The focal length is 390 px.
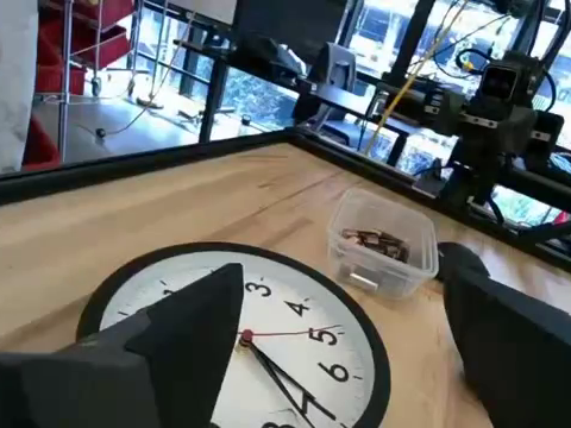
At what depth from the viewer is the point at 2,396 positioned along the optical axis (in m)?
0.037

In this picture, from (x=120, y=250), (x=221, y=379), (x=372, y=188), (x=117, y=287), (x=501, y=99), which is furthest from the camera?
(x=372, y=188)

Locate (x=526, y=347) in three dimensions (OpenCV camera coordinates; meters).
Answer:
(0.044, 0.024, 0.067)

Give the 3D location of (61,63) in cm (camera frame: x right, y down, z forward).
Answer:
(-76.5, -51.5, 136.3)

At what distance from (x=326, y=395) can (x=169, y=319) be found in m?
0.208

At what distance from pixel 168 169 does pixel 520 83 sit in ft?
1.646

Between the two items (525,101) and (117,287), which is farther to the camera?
(525,101)

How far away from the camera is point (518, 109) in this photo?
1.701 feet

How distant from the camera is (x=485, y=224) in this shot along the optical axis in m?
0.700

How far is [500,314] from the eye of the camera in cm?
7.4

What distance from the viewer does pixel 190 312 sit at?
7.5 centimetres

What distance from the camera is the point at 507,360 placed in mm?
72

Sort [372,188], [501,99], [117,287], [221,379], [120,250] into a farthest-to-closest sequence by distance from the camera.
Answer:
1. [372,188]
2. [501,99]
3. [120,250]
4. [117,287]
5. [221,379]

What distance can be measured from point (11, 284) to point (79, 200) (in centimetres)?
12.4

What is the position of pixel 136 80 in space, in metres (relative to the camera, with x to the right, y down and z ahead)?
(-1.422, -1.280, 3.777)

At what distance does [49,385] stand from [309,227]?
0.451 metres

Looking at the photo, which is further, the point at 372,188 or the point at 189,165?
the point at 372,188

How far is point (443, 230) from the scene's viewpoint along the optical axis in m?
0.651

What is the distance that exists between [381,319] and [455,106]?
360mm

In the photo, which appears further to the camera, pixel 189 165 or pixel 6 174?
pixel 189 165

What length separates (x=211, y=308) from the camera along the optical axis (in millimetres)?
80

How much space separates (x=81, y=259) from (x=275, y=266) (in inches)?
6.25

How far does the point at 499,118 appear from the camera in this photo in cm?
52.9
